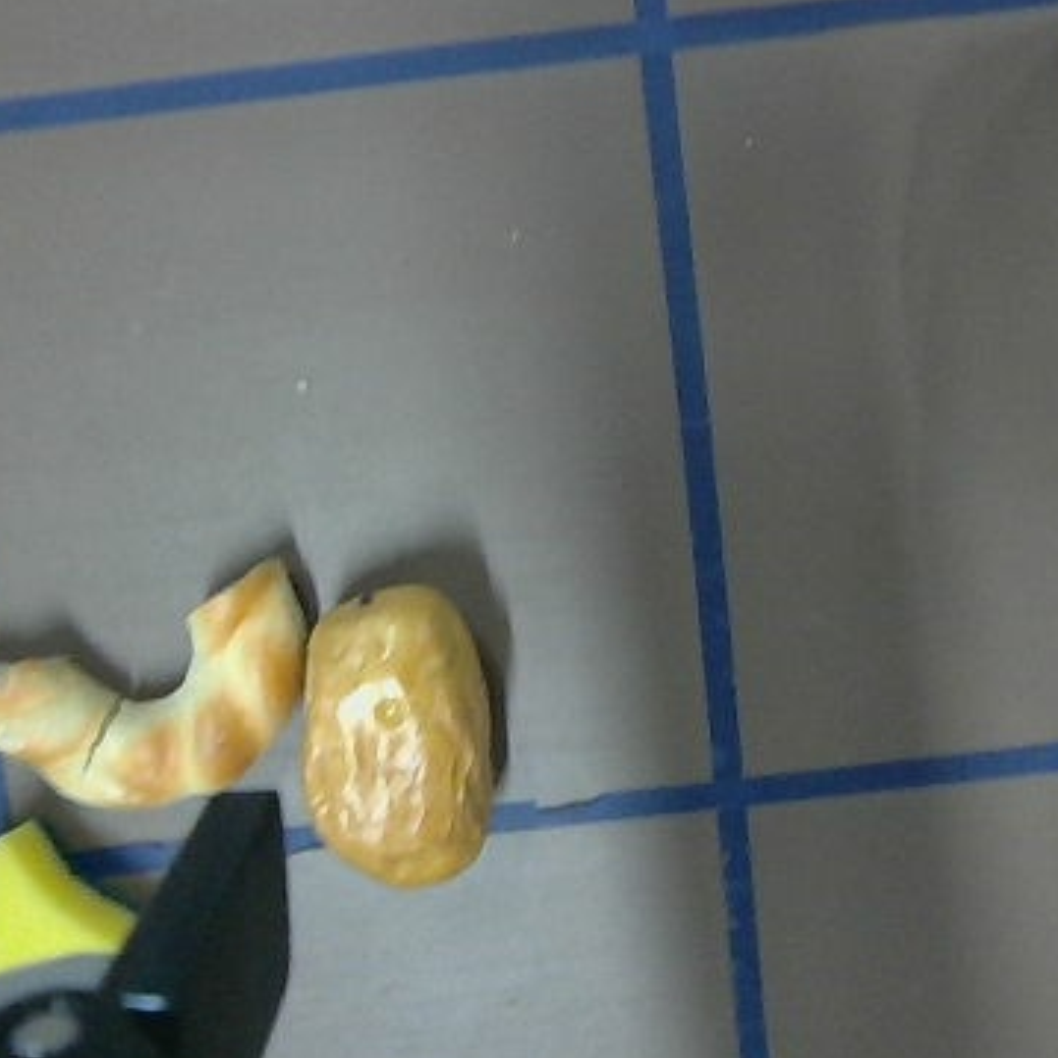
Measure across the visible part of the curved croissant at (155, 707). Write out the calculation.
True span ≈ 8.8 cm
Edge pixels: (18, 756), (301, 655)
Span in the image = √((301 - 18)² + (756 - 655)²) = 300 px
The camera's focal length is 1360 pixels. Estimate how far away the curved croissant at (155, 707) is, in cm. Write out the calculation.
Distance from the camera = focal length × true span / span in the image = 1360 × 8.8 / 300 = 39.9 cm
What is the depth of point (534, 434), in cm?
42.1
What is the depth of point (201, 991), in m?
0.108
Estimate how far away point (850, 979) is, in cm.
44.6
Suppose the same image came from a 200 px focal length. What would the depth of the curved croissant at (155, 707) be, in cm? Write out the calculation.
Distance from the camera = focal length × true span / span in the image = 200 × 8.8 / 300 = 5.9 cm
